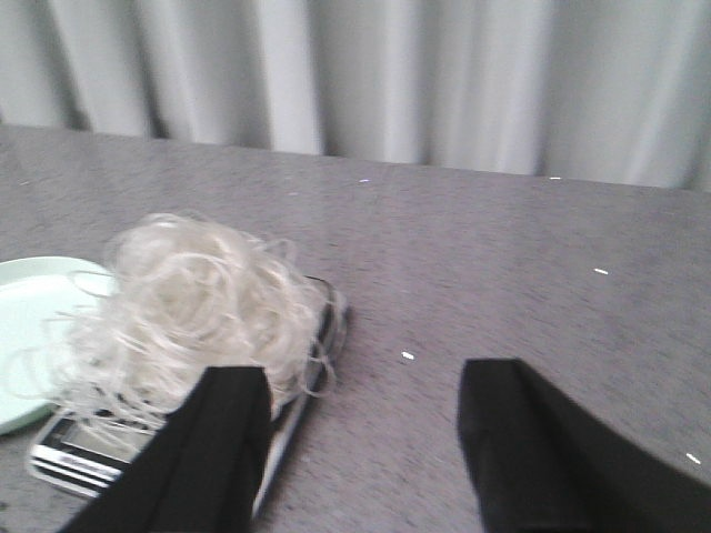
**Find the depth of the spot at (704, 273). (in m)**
0.499

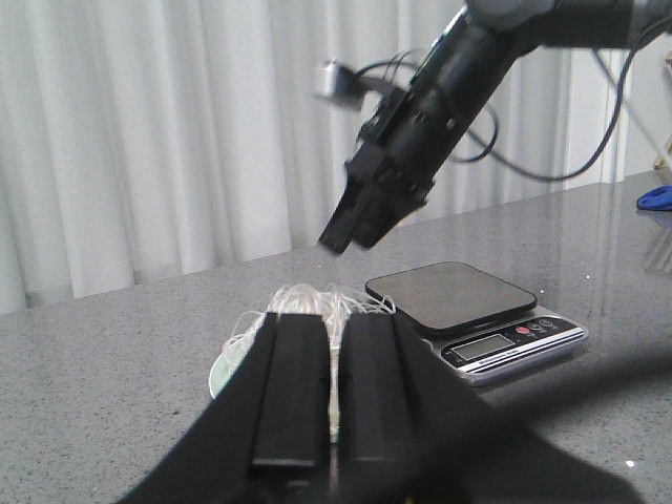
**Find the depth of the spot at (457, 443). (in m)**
0.069

